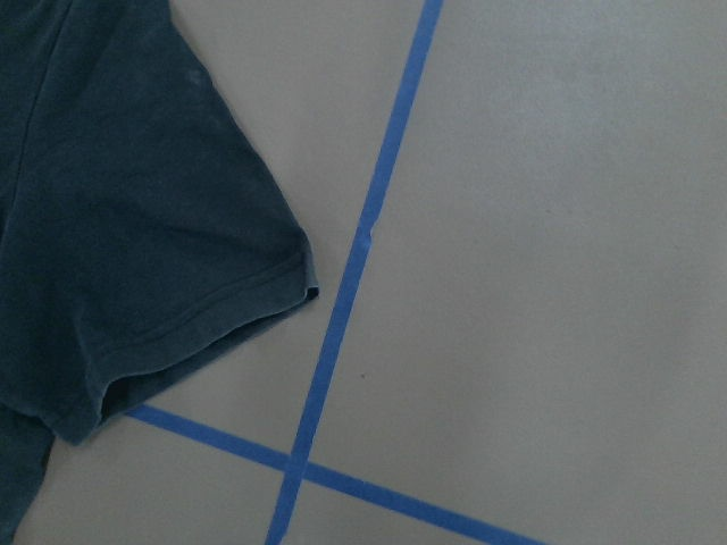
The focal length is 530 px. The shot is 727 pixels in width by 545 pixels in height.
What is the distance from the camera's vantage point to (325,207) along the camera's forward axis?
0.291 m

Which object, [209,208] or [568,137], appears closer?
[568,137]

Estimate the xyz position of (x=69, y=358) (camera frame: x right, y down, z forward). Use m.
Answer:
(-0.170, 0.050, 0.302)

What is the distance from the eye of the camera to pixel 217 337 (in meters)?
0.291

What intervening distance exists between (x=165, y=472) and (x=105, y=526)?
1.86 inches

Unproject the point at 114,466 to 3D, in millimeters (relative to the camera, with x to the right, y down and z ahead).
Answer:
(-142, 111, 298)

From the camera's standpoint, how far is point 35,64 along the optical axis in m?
0.317

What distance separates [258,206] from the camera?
0.962ft

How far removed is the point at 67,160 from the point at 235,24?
0.127 metres

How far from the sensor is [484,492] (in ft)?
0.892

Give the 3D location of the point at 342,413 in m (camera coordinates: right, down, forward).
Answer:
(-0.012, 0.077, 0.283)

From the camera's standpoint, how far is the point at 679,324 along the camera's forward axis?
26.5cm

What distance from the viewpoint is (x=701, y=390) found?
0.262 m

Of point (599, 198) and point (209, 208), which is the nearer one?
point (599, 198)

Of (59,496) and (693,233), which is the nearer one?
(693,233)

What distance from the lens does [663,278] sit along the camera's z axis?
267mm

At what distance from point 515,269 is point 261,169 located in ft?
0.489

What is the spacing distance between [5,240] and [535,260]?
0.298 m

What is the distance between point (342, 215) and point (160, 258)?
10.8cm

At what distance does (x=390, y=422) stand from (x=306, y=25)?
22.6 cm

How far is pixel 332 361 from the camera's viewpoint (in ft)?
0.937
